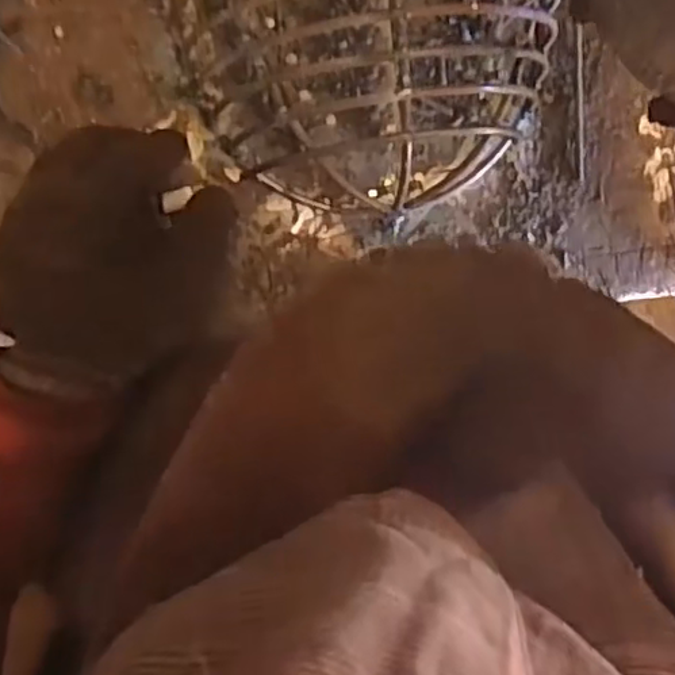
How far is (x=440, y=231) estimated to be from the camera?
47.6 centimetres

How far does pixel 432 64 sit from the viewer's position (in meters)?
0.454

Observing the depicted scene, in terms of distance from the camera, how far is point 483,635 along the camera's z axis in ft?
0.522

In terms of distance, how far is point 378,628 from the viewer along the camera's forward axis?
0.147m

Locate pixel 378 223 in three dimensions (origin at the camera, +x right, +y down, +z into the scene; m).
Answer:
(0.025, -0.074, 0.469)

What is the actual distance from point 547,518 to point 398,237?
0.875 feet

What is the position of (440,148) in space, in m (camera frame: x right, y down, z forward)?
(0.065, -0.123, 0.471)

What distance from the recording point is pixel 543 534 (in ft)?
0.752

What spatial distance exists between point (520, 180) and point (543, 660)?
0.356 metres

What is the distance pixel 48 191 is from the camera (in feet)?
1.307

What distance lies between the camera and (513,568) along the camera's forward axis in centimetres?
22.5

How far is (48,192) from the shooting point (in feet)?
1.307

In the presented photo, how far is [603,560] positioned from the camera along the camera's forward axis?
216mm

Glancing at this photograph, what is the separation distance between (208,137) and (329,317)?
0.242 meters

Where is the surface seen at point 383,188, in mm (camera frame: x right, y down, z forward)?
(29, -96, 468)
